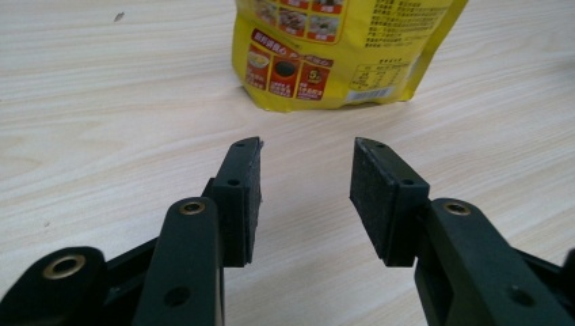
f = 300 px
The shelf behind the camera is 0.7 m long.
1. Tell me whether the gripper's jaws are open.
Yes, the two jaws are apart with a gap between them.
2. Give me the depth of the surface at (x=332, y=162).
18.2 cm
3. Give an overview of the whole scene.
A black two-jaw gripper reaches in from the bottom of the view over a light wood-grain surface. Beyond the open jaws is a yellow package with red panels, small food pictures and printed text, its top cut off by the edge of the photo.
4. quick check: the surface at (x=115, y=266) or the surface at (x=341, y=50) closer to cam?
The surface at (x=115, y=266)
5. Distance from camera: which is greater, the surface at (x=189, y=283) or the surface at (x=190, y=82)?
The surface at (x=190, y=82)
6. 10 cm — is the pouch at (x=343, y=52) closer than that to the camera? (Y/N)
N
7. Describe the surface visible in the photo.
It is a pale, light-coloured surface with a wood-grain pattern.
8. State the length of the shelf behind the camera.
The shelf behind the camera is 0.7 m long.
